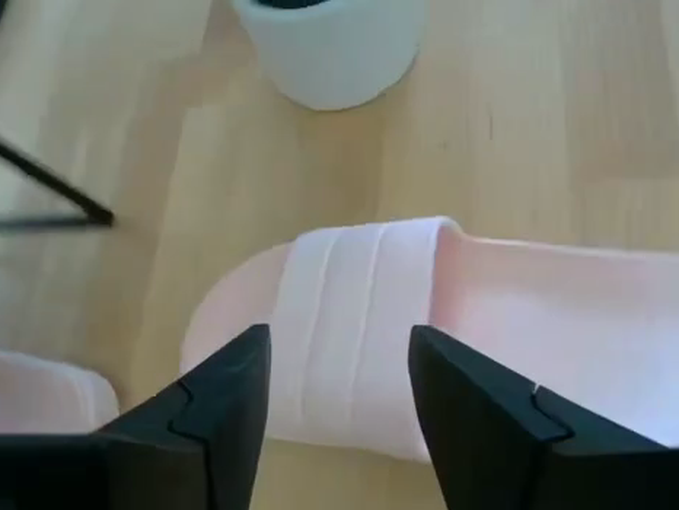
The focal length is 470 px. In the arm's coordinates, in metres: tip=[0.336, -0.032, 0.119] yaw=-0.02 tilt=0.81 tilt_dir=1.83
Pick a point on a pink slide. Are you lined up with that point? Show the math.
Pink slide: at (627, 328)
Going straight down, the gripper lands at: (389, 401)
Gap right in the image ~ 0.103 m
Gap up in the image ~ 0.031 m
Image right, in the arm's axes = (cos(yaw), sin(yaw)) = (cos(-0.02), sin(-0.02)) = (1.000, -0.020)
Image up, in the arm's axes = (-sin(yaw), cos(yaw)) = (0.020, 1.000)
Move = gap right * image right + gap up * image up = 0.103 * (1.000, -0.020) + 0.031 * (0.020, 1.000) = (0.104, 0.029) m
Target = tip + move = (0.336, -0.032) + (0.104, 0.029) = (0.440, -0.003) m
Length of the move = sqrt(0.104**2 + 0.029**2) = 0.108 m
Lined up (within 0.02 m)? 0.108 >= 0.02, so no
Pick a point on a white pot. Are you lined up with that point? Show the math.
White pot: at (335, 45)
Going straight down, the gripper lands at: (389, 401)
Gap right in the image ~ -0.009 m
Gap up in the image ~ 0.175 m
Image right, in the arm's axes = (cos(yaw), sin(yaw)) = (cos(-0.02), sin(-0.02)) = (1.000, -0.020)
Image up, in the arm's axes = (-sin(yaw), cos(yaw)) = (0.020, 1.000)
Move = gap right * image right + gap up * image up = -0.009 * (1.000, -0.020) + 0.175 * (0.020, 1.000) = (-0.005, 0.175) m
Target = tip + move = (0.336, -0.032) + (-0.005, 0.175) = (0.331, 0.143) m
Length of the move = sqrt((-0.005)**2 + 0.175**2) = 0.175 m
Lined up (within 0.02 m)? 0.175 >= 0.02, so no
